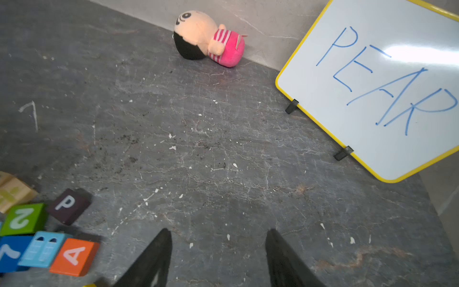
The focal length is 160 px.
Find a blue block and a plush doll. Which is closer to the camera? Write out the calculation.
Blue block: pixel (40, 253), depth ≈ 16.6 cm
Plush doll: pixel (201, 39), depth ≈ 37.1 cm
Comparison: 16.6 < 37.1
Answer: blue block
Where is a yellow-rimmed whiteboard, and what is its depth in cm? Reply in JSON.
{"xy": [368, 74], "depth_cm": 28.4}
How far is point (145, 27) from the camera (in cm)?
46.9
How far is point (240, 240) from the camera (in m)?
0.219
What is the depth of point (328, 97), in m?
0.327
